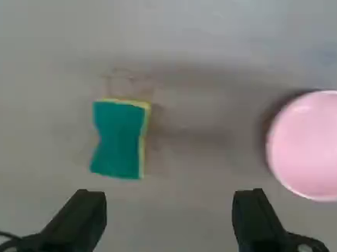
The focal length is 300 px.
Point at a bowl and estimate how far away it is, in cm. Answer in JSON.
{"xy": [328, 146], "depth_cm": 38.6}
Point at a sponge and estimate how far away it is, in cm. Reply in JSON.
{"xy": [120, 138], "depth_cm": 39.4}
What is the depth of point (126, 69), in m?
0.395
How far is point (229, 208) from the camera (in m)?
0.432
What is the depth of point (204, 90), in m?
0.396
